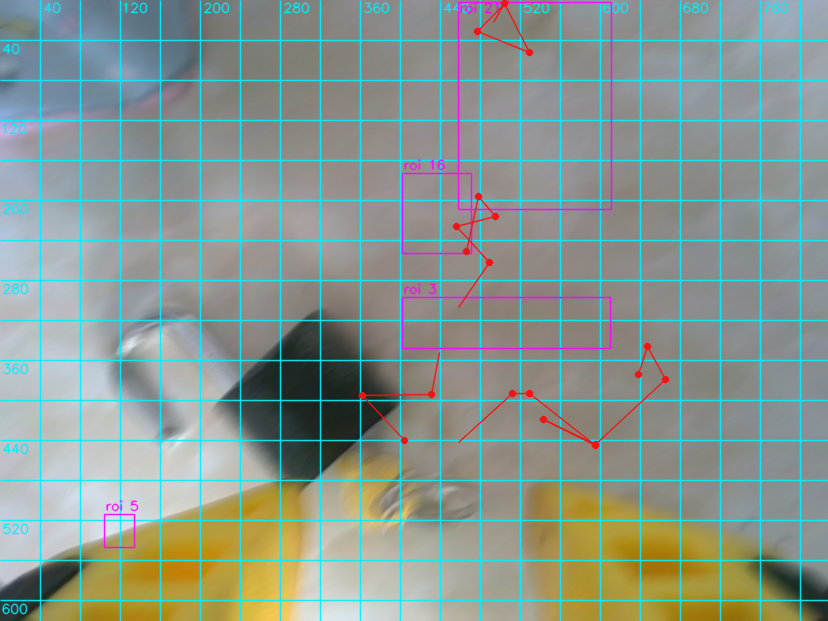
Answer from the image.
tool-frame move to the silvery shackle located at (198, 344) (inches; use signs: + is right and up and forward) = (-2.1, 0.4, 1.7)
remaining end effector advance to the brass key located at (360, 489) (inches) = 0.8
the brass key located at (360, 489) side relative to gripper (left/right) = left
